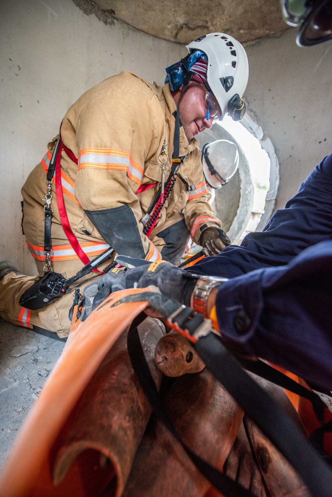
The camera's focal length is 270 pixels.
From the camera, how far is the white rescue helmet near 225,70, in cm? 87.3 centimeters.
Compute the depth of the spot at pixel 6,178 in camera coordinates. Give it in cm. 99.2 centimeters.
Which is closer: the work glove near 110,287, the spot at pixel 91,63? The work glove near 110,287.
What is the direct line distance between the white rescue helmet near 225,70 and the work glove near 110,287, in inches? 31.1 inches.
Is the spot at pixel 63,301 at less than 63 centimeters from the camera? No.
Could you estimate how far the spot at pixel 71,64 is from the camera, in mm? 1089 millimeters.
